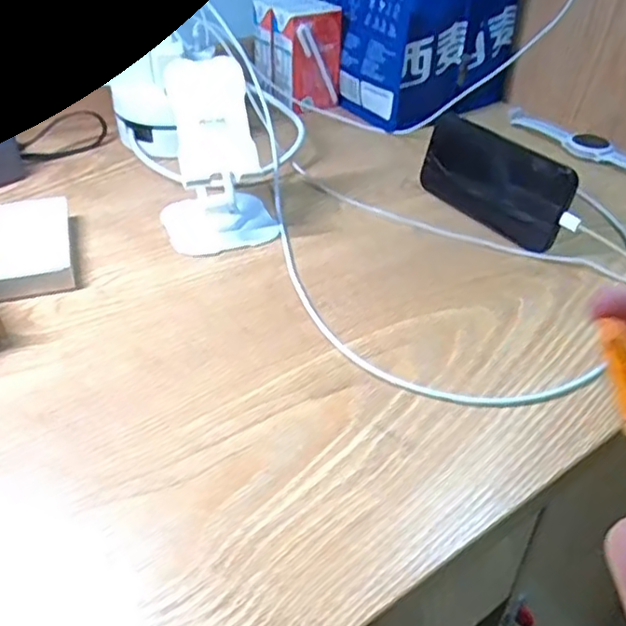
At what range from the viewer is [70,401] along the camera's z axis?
38.0 cm

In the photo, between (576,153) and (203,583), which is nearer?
(203,583)

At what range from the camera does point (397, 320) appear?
44.5 centimetres

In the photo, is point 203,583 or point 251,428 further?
point 251,428

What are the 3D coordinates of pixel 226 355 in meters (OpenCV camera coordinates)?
(-0.055, 0.027, 0.415)

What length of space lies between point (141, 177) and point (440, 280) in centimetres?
30.6

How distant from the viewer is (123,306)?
1.485 ft

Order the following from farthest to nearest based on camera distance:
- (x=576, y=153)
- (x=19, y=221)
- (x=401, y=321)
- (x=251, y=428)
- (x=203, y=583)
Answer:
(x=576, y=153)
(x=19, y=221)
(x=401, y=321)
(x=251, y=428)
(x=203, y=583)

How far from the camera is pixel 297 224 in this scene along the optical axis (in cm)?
54.4

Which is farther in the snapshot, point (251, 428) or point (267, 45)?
point (267, 45)

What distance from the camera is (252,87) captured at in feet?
2.003

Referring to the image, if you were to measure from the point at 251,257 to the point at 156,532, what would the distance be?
0.243m

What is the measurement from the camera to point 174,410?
0.377 metres

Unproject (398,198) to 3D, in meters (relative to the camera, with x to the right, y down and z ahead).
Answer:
(0.077, -0.103, 0.589)

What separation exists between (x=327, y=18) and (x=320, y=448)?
523mm

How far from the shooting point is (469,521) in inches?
12.69

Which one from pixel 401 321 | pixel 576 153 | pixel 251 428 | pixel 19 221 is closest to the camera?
pixel 251 428

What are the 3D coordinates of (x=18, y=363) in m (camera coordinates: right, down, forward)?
(-0.183, 0.031, 0.403)

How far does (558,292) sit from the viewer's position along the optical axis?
0.472 meters

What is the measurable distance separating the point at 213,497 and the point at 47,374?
143 millimetres

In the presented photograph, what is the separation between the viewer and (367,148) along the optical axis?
676 mm

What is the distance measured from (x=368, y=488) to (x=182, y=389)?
0.129 meters

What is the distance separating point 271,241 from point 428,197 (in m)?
0.162
